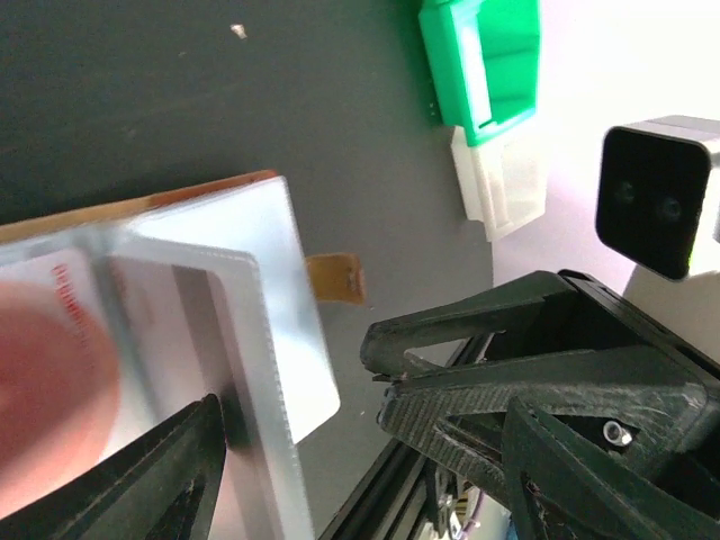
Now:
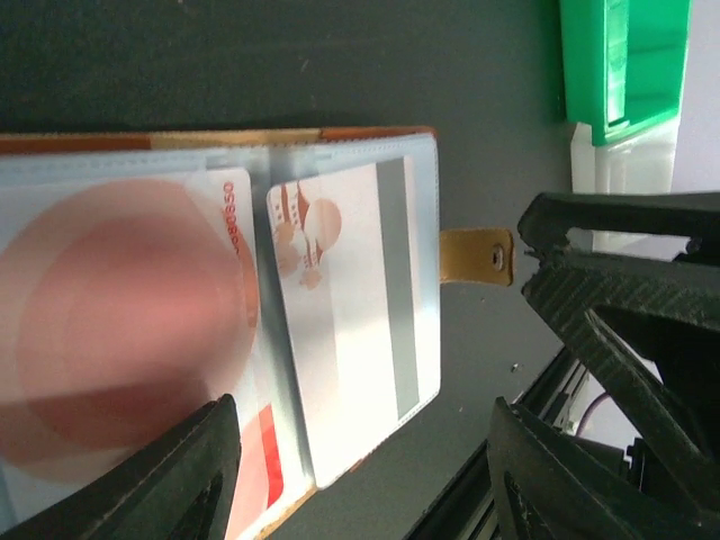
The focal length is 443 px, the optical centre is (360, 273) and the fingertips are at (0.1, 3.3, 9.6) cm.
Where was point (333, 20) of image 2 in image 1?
[157, 86]
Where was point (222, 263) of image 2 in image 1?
[65, 343]
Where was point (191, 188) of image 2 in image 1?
[14, 279]
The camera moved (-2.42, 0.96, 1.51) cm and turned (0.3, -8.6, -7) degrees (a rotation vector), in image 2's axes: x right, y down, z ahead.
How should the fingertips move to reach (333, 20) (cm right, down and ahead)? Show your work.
Same point in image 1: (157, 86)
Lens distortion: small
Without the rotation = (157, 86) rotated by (-0.3, 8.6, 7) degrees = (255, 80)
Disparity in x = 255 - 333 = -78 px
Pixels from centre = 255 - 360 = -105 px
Depth = (focal length * move right - pixels from centre * move ahead) / disparity = (443 * (-2.42) - (-105) * 1.51) / (-78) = (-1072.06 - (-158.55)) / (-78) = -913.51 / (-78) = 11.7 cm
Right of the camera = (x - centre x) * depth / focal length = (333 - 360) * 11.7 / 443 = -0.7 cm
Down from the camera = (y - centre y) * depth / focal length = (20 - 273) * 11.7 / 443 = -6.7 cm
From the fingertips = (right, down, depth) - fingertips = (-0.7, -6.7, 11.7) - (0.1, 3.3, 9.6) = (-0.8, -10.0, 2.1) cm
Between the fingers? no
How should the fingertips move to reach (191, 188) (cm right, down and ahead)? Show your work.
Same point in image 1: (14, 279)
Lens distortion: small
Without the rotation = (14, 279) rotated by (-0.3, 8.6, 7) degrees = (112, 246)
Disparity in x = 112 - 191 = -79 px
Pixels from centre = 112 - 360 = -248 px
Depth = (focal length * move right - pixels from centre * move ahead) / disparity = (443 * (-2.42) - (-248) * 1.51) / (-79) = (-1072.06 - (-374.48)) / (-79) = -697.58 / (-79) = 8.8 cm
Right of the camera = (x - centre x) * depth / focal length = (191 - 360) * 8.8 / 443 = -3.4 cm
Down from the camera = (y - centre y) * depth / focal length = (188 - 273) * 8.8 / 443 = -1.7 cm
From the fingertips = (right, down, depth) - fingertips = (-3.4, -1.7, 8.8) - (0.1, 3.3, 9.6) = (-3.5, -5.0, -0.8) cm
Between the fingers? no
